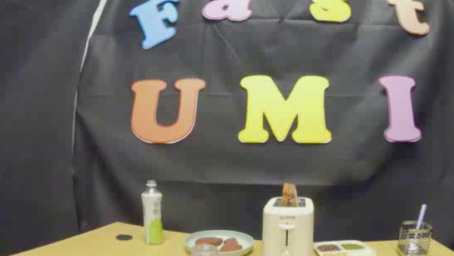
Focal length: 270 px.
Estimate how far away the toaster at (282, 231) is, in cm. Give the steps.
Physical size ≈ 11.4 cm
Endpoints: (262, 231), (312, 231)
Apparent size = 312 − 262 = 50 px
Depth = focal length × physical size ÷ apparent size = 270 × 11.4 ÷ 50 = 61.6 cm
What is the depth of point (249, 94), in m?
0.963
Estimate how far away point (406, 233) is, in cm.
61.1
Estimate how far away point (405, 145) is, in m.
0.894
